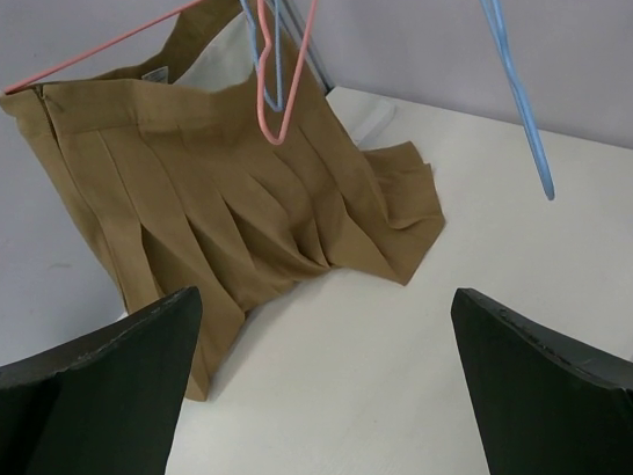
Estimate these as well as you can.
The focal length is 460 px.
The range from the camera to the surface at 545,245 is 561 millimetres.
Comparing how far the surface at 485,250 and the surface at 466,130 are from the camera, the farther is the surface at 466,130.
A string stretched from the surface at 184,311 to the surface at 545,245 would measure 530 millimetres.
